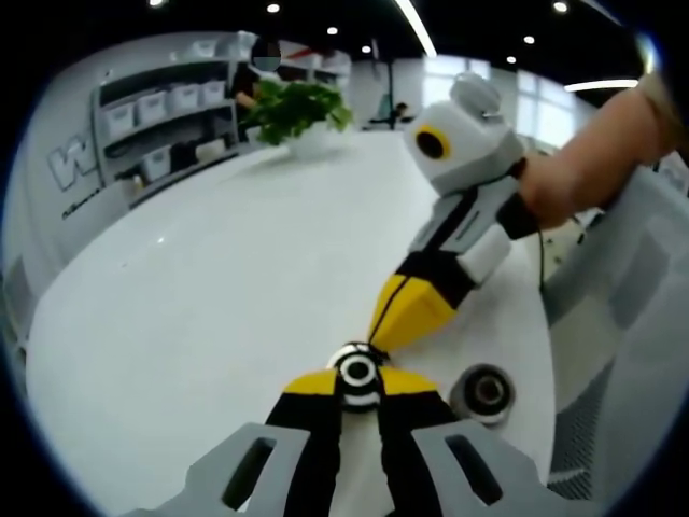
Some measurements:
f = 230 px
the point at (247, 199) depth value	42 centimeters
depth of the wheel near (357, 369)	12 centimeters
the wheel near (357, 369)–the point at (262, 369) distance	7 centimeters
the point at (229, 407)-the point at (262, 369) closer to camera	The point at (229, 407)
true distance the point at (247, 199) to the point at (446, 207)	40 centimeters
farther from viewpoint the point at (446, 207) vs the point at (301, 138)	The point at (301, 138)
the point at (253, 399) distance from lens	12 centimeters
